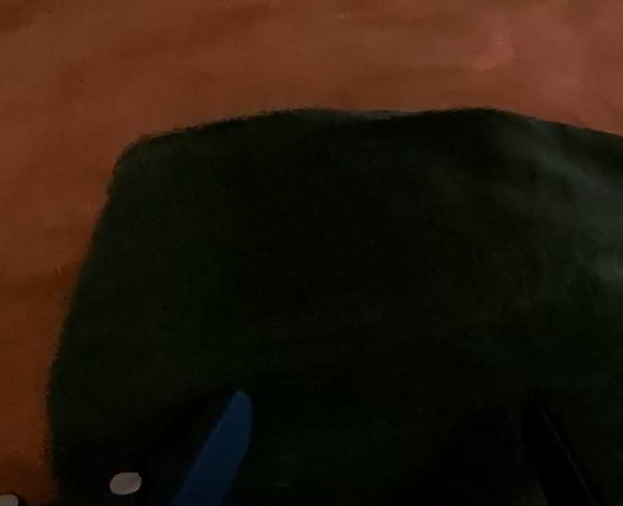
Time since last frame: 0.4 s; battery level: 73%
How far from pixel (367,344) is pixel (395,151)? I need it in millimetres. 88 millimeters.
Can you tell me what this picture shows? A dimly lit close-up shows a large dark, soft-looking item against a reddish-brown surface, with what look like parts of a gripper poking in at the bottom.
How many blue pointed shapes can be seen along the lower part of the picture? There is one blue pointed shape.
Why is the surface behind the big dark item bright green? It isn't bright green; the surface looks reddish-brown.
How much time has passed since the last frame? 0.4 s
